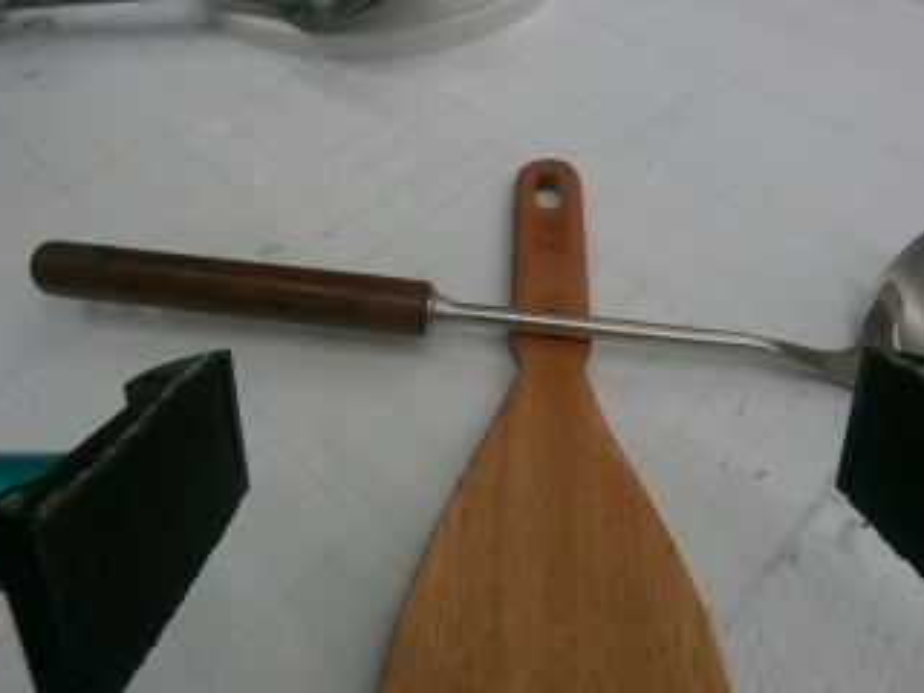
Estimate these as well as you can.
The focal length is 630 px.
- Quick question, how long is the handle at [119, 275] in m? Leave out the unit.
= 0.126
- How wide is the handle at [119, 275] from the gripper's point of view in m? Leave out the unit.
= 0.016
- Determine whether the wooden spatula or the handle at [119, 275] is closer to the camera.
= wooden spatula
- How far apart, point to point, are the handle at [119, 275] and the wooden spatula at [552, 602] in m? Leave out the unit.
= 0.158
